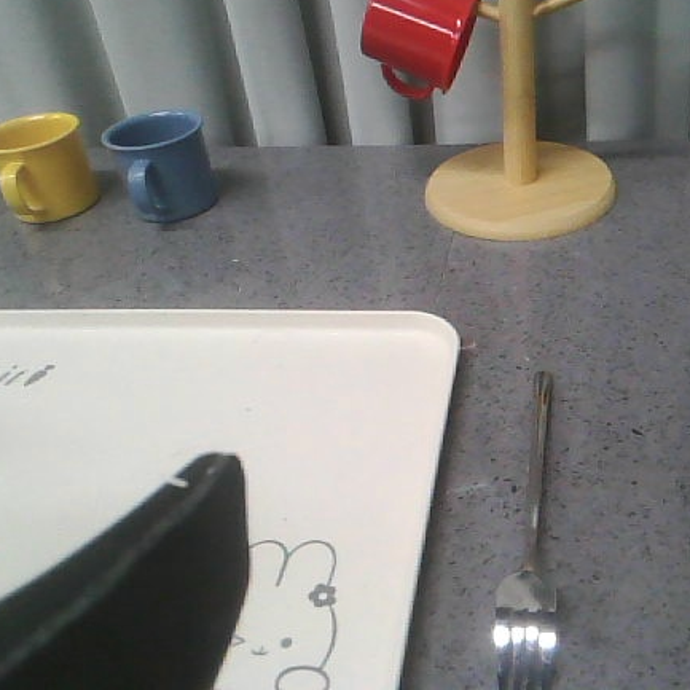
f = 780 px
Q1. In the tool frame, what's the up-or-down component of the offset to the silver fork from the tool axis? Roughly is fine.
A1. 16 cm down

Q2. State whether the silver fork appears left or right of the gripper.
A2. right

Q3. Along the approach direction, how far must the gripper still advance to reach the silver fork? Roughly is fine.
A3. 16 cm

